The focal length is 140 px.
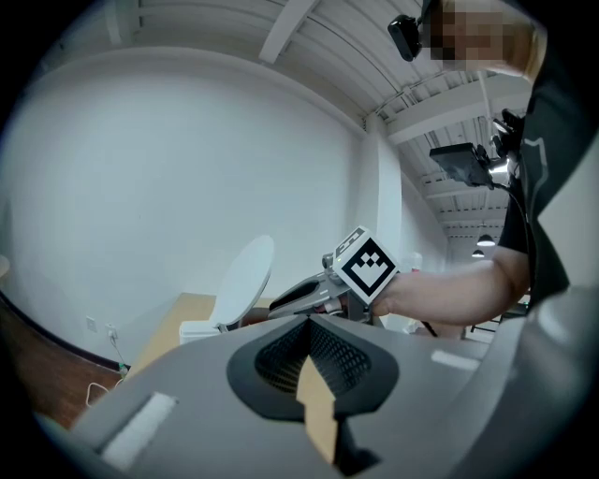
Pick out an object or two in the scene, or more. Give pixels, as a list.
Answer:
- lid [241, 282]

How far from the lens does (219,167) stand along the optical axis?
776 millimetres

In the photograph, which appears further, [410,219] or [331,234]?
[410,219]

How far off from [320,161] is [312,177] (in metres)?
0.187

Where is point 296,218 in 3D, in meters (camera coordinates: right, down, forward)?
(-0.030, -0.149, 1.012)

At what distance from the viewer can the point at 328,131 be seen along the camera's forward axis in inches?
44.74

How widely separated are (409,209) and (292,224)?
201.2 centimetres

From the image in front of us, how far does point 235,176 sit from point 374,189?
1.163 metres

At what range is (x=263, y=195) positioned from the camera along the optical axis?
0.901 metres

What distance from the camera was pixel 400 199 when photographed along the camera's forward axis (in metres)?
1.322

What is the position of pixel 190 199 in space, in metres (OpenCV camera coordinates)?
(-0.669, -0.239, 0.717)

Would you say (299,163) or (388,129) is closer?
(299,163)

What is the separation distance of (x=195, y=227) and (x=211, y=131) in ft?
2.178

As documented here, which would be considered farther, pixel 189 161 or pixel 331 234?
pixel 331 234

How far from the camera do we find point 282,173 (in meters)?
0.953

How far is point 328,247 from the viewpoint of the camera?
1152 millimetres

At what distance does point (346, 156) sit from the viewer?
1.242 m

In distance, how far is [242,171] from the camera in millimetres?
839
